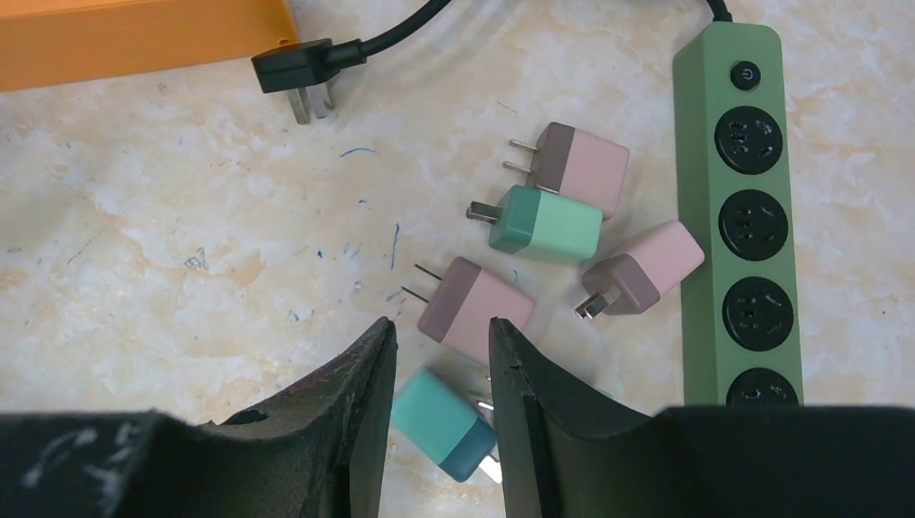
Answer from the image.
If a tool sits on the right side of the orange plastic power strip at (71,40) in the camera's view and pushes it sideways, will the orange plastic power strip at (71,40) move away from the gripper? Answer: Yes
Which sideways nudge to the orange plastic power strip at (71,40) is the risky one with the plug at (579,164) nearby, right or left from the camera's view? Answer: Right
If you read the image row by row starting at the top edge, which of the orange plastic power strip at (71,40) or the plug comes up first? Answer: The orange plastic power strip
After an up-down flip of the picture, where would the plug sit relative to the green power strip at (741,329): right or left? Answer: Left
